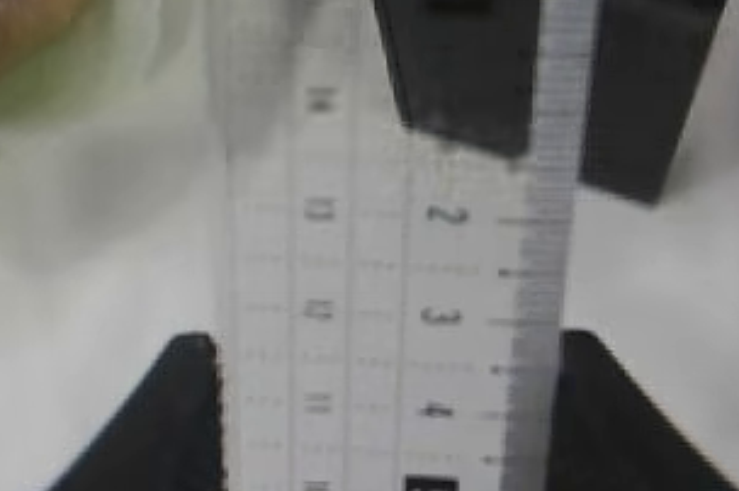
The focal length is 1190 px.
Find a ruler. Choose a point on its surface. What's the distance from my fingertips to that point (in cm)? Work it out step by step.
Where the fingertips would meet: at (374, 367), depth: about 12.1 cm
Ruler: at (395, 258), depth: about 9.9 cm
Forward = object depth - fingertip depth = 9.9 - 12.1 = -2.2 cm
Right of the fingertips: about 0.2 cm
Down from the fingertips: about -1.4 cm
Straight-line distance = sqrt(forward^2 + right^2 + down^2) = sqrt((-2.2)^2 + 0.2^2 + (-1.4)^2) = 2.6 cm
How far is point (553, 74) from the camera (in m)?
0.091
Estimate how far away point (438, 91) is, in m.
0.092
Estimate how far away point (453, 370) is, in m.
0.104
